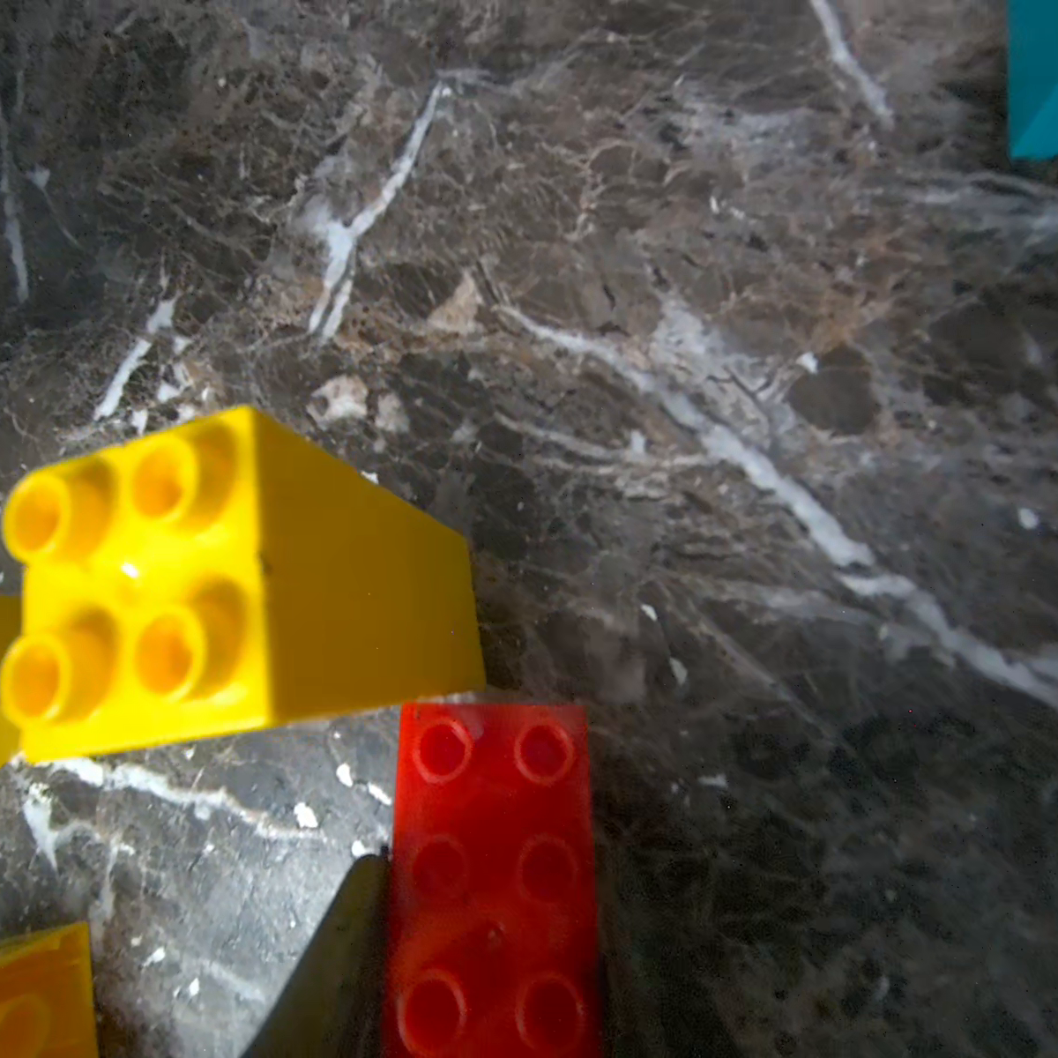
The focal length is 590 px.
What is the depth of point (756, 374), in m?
0.124
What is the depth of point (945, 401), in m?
0.114
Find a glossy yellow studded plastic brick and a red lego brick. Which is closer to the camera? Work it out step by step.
Glossy yellow studded plastic brick: pixel (0, 1001), depth ≈ 12.6 cm
Red lego brick: pixel (494, 875), depth ≈ 8.5 cm
Comparison: 8.5 < 12.6
Answer: red lego brick
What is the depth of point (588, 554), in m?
0.128
